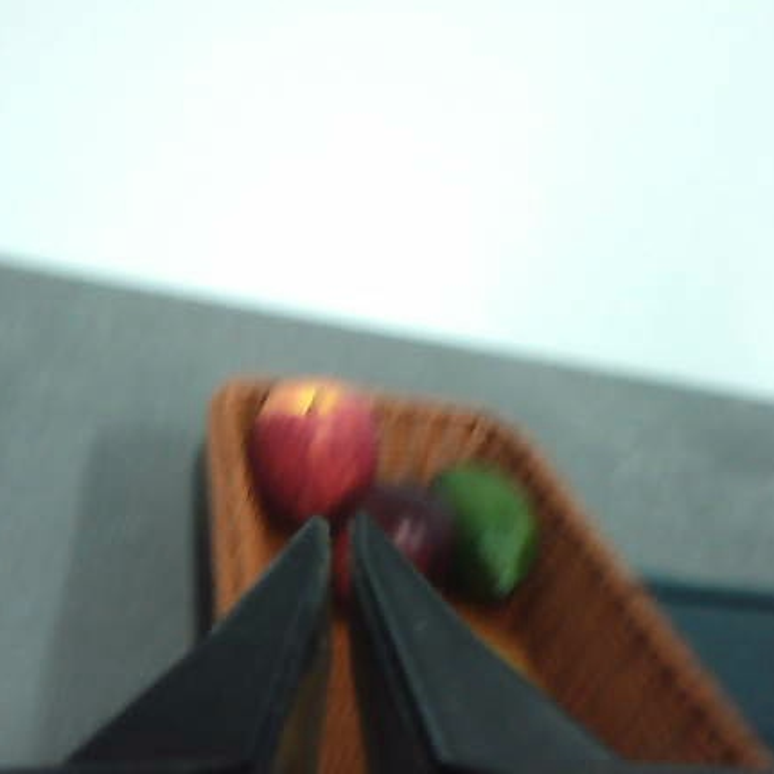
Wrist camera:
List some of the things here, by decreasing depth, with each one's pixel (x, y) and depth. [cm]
- red apple: [313, 444], 41.4 cm
- brown tray: [582, 625], 38.1 cm
- red apple: [421, 527], 37.7 cm

